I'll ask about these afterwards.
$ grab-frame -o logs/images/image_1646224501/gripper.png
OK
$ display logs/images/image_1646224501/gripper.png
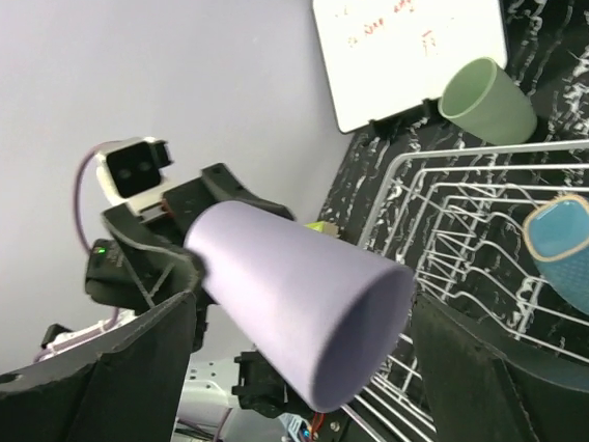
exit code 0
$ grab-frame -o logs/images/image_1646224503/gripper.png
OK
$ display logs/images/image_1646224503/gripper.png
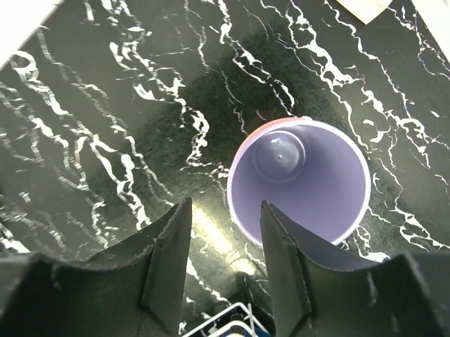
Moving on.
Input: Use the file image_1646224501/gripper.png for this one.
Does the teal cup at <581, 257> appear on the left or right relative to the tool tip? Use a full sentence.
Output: The teal cup at <581, 257> is positioned to the gripper's right.
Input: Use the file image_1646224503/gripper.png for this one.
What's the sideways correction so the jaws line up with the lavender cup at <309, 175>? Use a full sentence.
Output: Lining my fingers up with the lavender cup at <309, 175> takes a sideways move of 3.3 in right.
